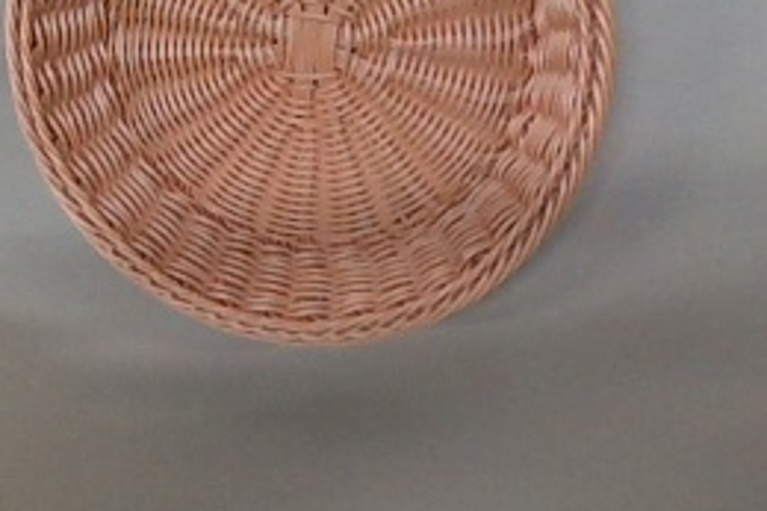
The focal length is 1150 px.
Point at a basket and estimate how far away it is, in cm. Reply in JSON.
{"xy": [311, 25], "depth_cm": 58.0}
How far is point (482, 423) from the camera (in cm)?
65.2
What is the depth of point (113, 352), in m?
0.659
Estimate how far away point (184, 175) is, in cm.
61.1
